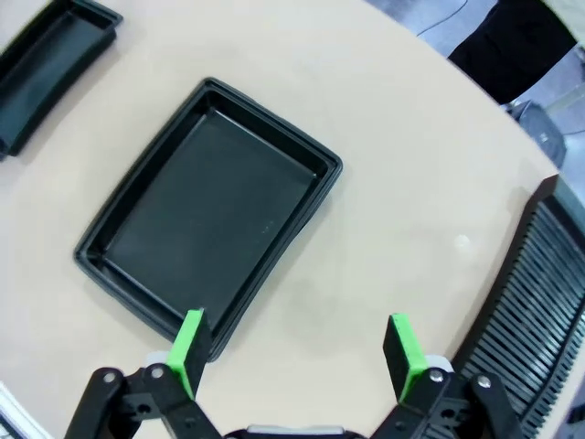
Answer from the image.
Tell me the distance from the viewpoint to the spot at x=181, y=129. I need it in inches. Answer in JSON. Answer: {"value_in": 10.0}
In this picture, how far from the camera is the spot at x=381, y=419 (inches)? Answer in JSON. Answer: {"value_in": 10.2}
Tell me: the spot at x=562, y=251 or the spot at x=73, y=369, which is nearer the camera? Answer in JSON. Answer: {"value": "spot at x=73, y=369"}
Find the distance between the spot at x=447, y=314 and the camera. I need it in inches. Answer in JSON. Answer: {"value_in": 11.1}
